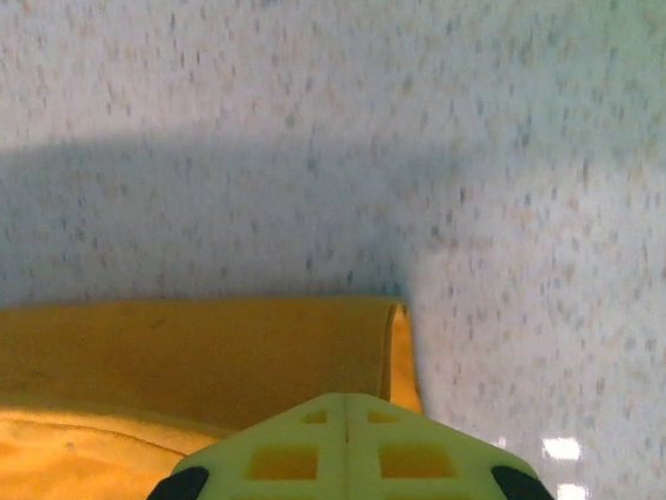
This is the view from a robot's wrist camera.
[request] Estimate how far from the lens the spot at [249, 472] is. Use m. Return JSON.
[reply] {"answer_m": 0.067}
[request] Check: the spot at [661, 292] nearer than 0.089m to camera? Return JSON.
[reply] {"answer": false}
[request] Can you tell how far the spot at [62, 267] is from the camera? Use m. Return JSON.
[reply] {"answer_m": 0.194}
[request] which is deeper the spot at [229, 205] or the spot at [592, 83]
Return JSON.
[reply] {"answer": "spot at [229, 205]"}
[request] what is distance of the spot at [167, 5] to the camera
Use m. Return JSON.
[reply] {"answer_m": 0.170}
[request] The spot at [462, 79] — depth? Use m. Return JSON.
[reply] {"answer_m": 0.154}
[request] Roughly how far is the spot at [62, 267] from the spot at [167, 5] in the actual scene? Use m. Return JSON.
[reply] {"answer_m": 0.114}
